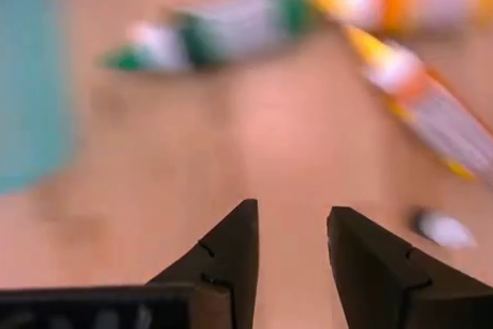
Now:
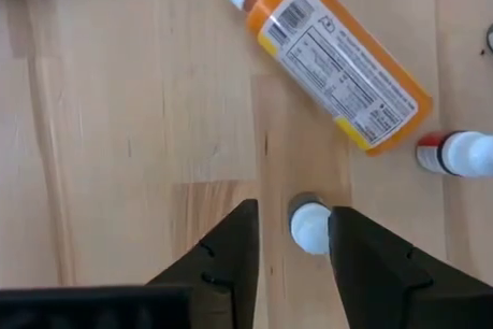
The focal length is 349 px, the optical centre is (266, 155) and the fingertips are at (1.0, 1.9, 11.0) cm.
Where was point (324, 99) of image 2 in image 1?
[443, 147]
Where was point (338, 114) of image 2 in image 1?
[451, 156]
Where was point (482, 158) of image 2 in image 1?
out of view
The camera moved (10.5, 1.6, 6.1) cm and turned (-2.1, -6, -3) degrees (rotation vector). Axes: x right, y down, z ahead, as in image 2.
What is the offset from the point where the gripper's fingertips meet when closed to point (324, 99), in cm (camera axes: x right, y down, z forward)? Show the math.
Same point in image 1: (443, 147)
Lens distortion: small
With the camera's turn undone = (443, 147) rotated by (2.1, 6, 3) degrees = (492, 144)
Disparity in x = 492 − 324 = 168 px
Pixels from centre = 492 − 266 = 226 px
Depth = (focal length × move right − pixels from centre × move ahead) / disparity = (349 × 10.5 − 226 × 6.1) / 168 = (3664.5 − 1378.6) / 168 = 2285.9 / 168 = 13.6 cm
Right of the camera = (x − centre x) × depth / focal length = (324 − 266) × 13.6 / 349 = 2.3 cm
Down from the camera = (y − centre y) × depth / focal length = (99 − 155) × 13.6 / 349 = -2.2 cm
Offset = (right, down, depth) − fingertips = (2.3, -2.2, 13.6) − (1.0, 1.9, 11.0) = (1.3, -4.1, 2.6) cm
Would closing now pinch that exact spot? no
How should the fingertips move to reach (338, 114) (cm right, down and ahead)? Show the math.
Same point in image 1: (451, 156)
Lens distortion: small
With the camera's turn undone = (451, 156) rotated by (2.1, 6, 3) degrees = (501, 154)
Disparity in x = 501 − 338 = 163 px
Pixels from centre = 501 − 266 = 235 px
Depth = (focal length × move right − pixels from centre × move ahead) / disparity = (349 × 10.5 − 235 × 6.1) / 163 = (3664.5 − 1433.5) / 163 = 2231 / 163 = 13.7 cm
Right of the camera = (x − centre x) × depth / focal length = (338 − 266) × 13.7 / 349 = 2.8 cm
Down from the camera = (y − centre y) × depth / focal length = (114 − 155) × 13.7 / 349 = -1.6 cm
Offset = (right, down, depth) − fingertips = (2.8, -1.6, 13.7) − (1.0, 1.9, 11.0) = (1.8, -3.5, 2.7) cm
Would closing now pinch that exact spot? no
